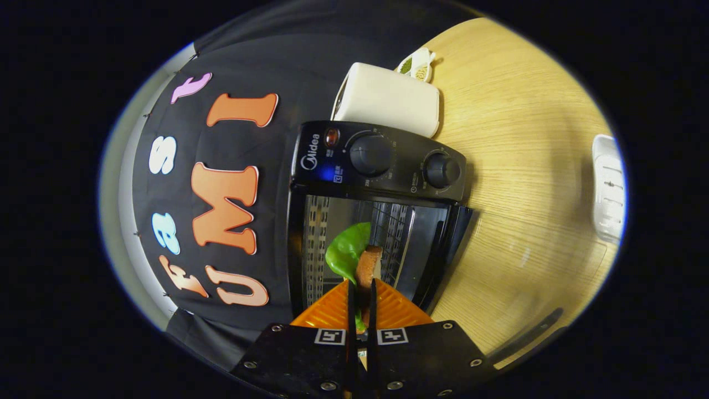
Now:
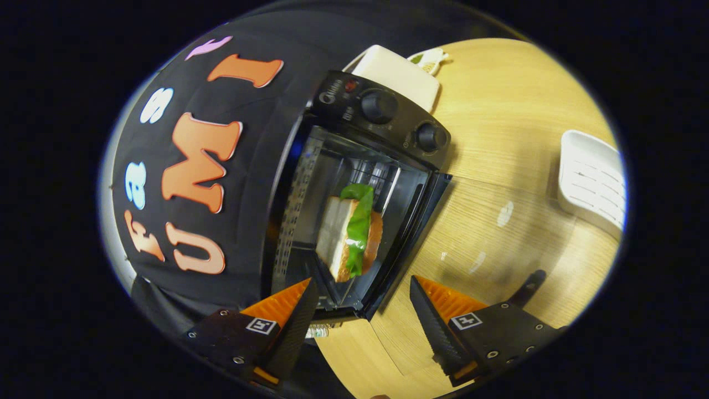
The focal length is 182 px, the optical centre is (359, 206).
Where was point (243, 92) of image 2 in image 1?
[248, 133]
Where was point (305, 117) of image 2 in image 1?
[294, 189]
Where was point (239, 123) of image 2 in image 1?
[254, 167]
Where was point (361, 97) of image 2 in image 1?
[348, 149]
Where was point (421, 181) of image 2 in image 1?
[441, 218]
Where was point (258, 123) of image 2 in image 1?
[273, 164]
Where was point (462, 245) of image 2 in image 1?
[491, 278]
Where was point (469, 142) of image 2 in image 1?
[487, 159]
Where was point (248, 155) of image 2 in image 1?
[272, 197]
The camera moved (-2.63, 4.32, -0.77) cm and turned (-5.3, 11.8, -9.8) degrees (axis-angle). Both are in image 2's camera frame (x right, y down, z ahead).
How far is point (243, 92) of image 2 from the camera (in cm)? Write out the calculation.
In image 1: (248, 133)
Lens distortion: too large to triangulate
Depth by eye ≈ 40.0 cm
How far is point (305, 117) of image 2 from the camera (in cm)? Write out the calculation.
In image 1: (294, 189)
Lens distortion: too large to triangulate
Depth by eye ≈ 12.2 cm
